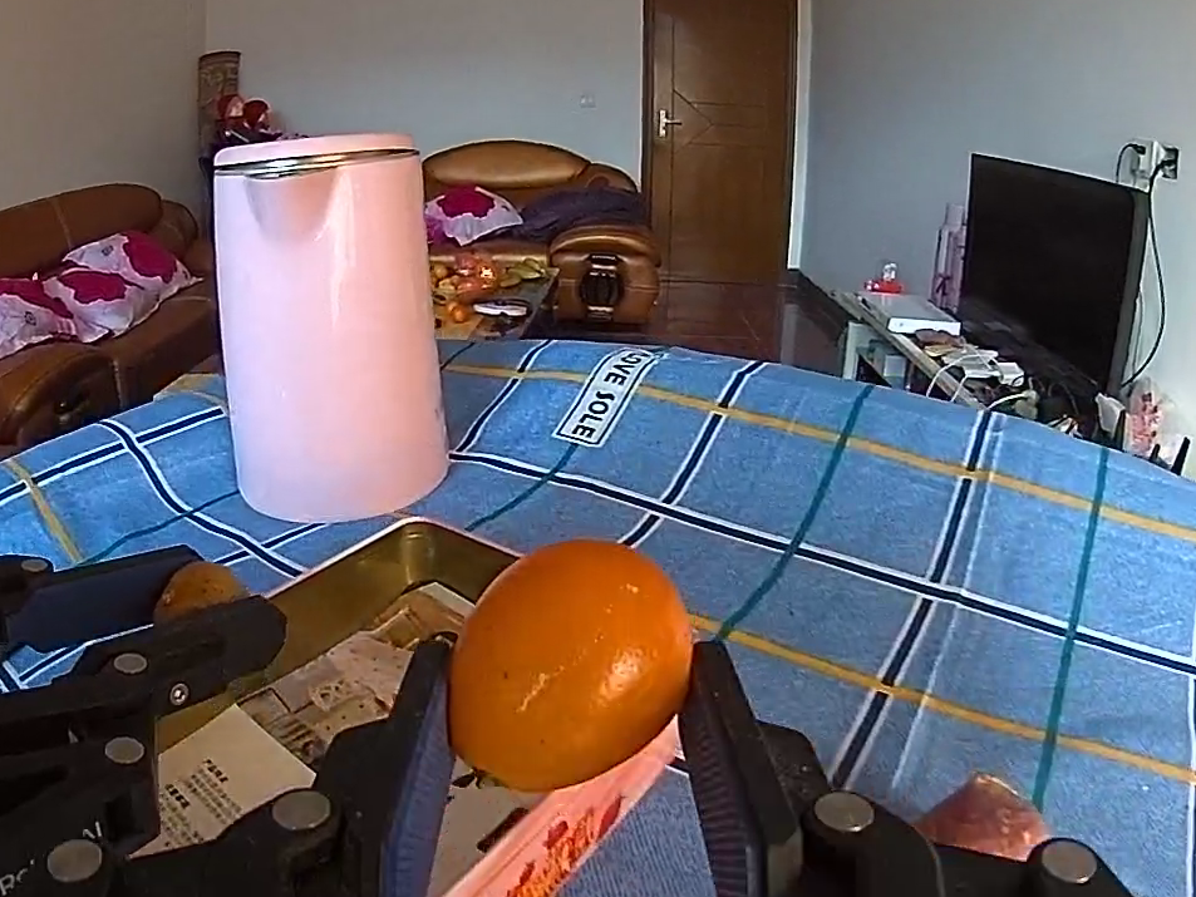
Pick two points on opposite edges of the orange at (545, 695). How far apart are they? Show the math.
True size ≈ 4.0 cm
Opposite edges: (484, 772), (652, 562)
Apparent size = √((652 − 484)² + (772 − 562)²) = 269 px
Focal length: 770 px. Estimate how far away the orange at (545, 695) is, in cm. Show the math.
Distance = focal length × true size / apparent size = 770 × 4.0 / 269 = 11.4 cm
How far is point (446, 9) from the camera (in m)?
3.686
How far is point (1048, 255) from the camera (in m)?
1.486
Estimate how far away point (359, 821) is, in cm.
7.4
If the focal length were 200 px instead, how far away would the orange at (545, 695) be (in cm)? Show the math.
Distance = focal length × true size / apparent size = 200 × 4.0 / 269 = 3.0 cm
